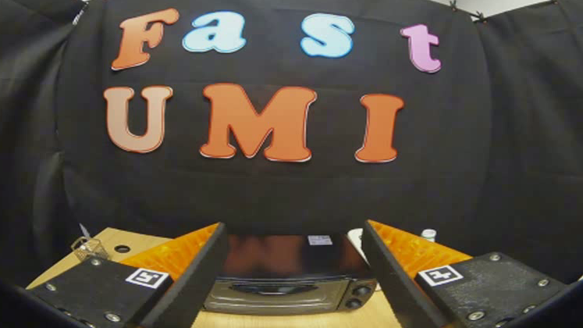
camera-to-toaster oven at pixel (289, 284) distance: 45.7cm.
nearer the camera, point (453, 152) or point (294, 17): Point (294, 17).
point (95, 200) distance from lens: 77.9cm.
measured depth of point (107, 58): 68.2cm.
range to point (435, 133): 83.6cm.
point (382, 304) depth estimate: 47.9cm.
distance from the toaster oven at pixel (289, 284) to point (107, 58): 100.0cm.
